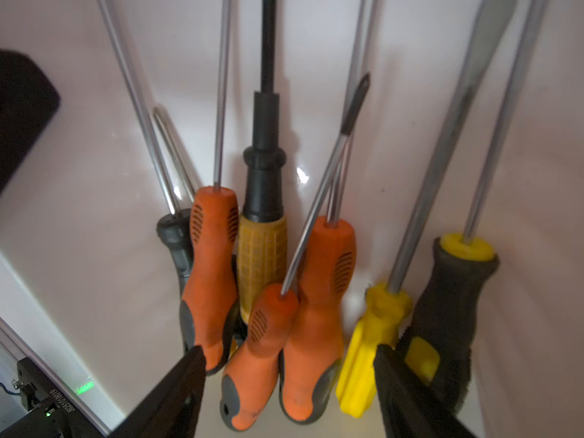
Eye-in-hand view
Q: distance between the point at x=32, y=42 and the point at x=273, y=106?
Options: 4.7 cm | 15.5 cm | 28.2 cm | 8.5 cm
8.5 cm
Say the depth of the point at x=211, y=48.
Options: 42.1 cm | 19.8 cm | 9.3 cm | 4.4 cm
9.3 cm
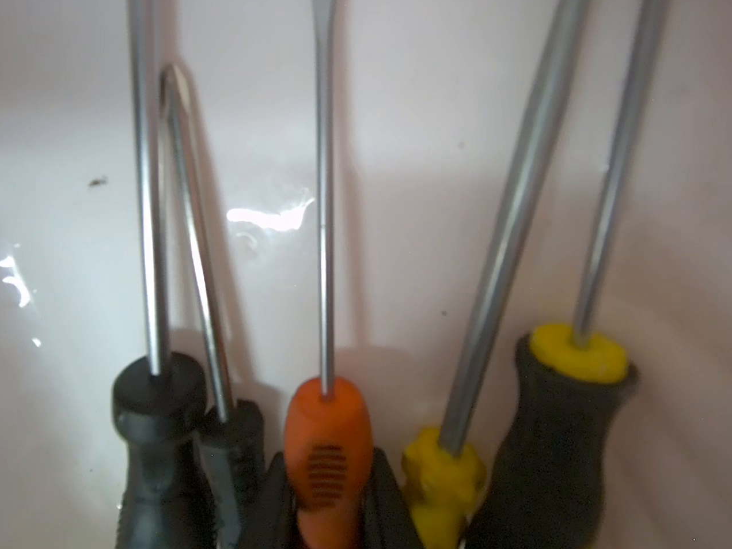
Q: distance between the point at x=236, y=36 and the point at x=109, y=341?
Options: 1.7 cm | 2.7 cm | 7.1 cm | 4.4 cm
7.1 cm
Say the depth of the point at x=408, y=548.
Options: 12.1 cm | 6.8 cm
6.8 cm
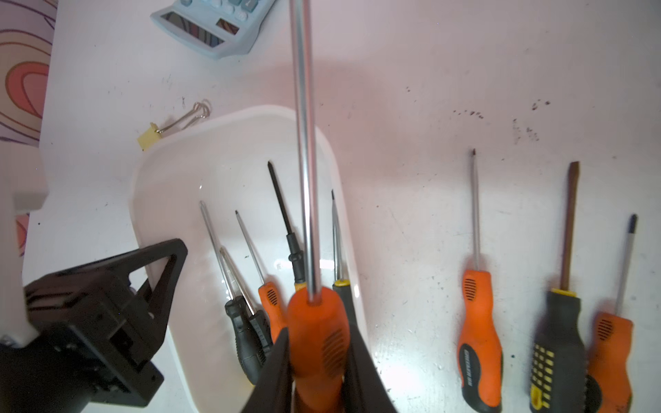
Q: distance between the point at x=294, y=392 and the point at x=386, y=18?
Options: 29.5 cm | 19.4 cm
29.5 cm
Say the depth of the point at x=458, y=264.
Options: 20.8 cm | 34.4 cm
20.8 cm
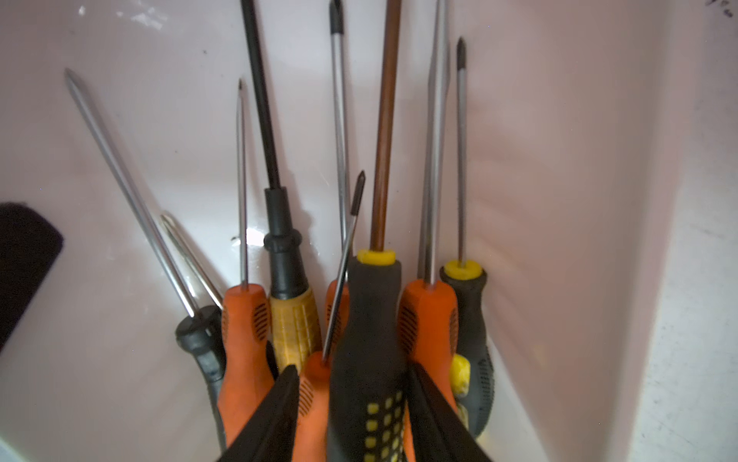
Q: distance between the point at x=131, y=131 and the point at x=314, y=21?
Options: 8.1 cm | 13.0 cm
8.1 cm
Say the depth of the point at x=264, y=22.
Options: 9.6 cm | 4.7 cm
9.6 cm
